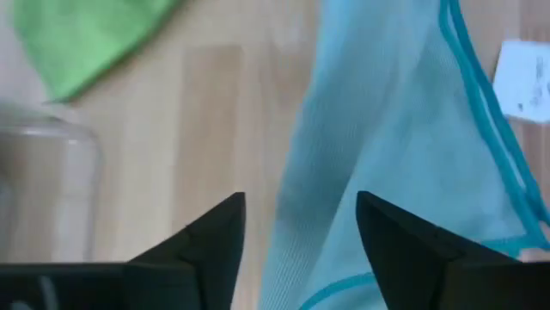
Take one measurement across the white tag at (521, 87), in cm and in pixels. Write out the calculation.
True size: about 4.9 cm
Edge pixels: (521, 41), (521, 117)
Size in the image = 117 - 41 = 76 px
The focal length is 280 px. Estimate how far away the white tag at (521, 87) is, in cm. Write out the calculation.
Depth = focal length * true size / size in the image = 280 * 4.9 / 76 = 18.1 cm
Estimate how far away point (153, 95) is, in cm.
22.3
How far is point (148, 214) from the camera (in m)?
0.213
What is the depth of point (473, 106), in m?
0.178
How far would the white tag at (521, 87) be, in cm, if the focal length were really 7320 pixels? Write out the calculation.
Depth = focal length * true size / size in the image = 7320 * 4.9 / 76 = 471.9 cm
